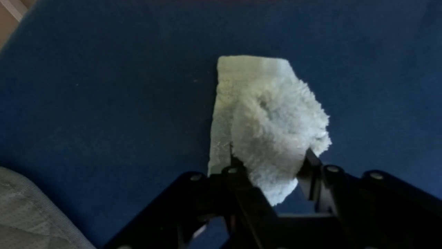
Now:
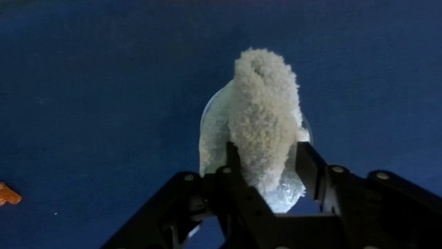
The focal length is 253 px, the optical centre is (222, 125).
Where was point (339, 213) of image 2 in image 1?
on the gripper
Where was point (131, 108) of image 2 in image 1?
[323, 41]
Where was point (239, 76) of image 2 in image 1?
moved
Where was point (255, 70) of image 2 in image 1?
moved
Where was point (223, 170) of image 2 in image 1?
on the gripper
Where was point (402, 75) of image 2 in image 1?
out of view
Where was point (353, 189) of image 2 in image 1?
on the gripper
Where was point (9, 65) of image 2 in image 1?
[137, 41]
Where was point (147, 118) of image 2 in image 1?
[351, 49]
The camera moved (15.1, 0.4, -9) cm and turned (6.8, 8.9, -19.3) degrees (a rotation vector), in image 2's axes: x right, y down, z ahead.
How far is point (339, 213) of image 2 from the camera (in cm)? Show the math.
Match in image 1: it moves with the camera, so can't triangulate
Estimated depth: about 9.1 cm
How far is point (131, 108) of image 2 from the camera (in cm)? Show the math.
Match in image 1: (323, 41)
Lens distortion: small
With the camera's turn undone = (323, 41) rotated by (-6.8, -8.9, 19.3) degrees = (294, 105)
Shift in x = 294 - 131 = 163 px
Pixels from centre = 294 - 222 = 72 px
Depth = (focal length * move right - pixels from centre * move ahead) / shift = (253 * 15.1 - 72 * (-9)) / 163 = (3820.3 - (-648)) / 163 = 4468.3 / 163 = 27.4 cm
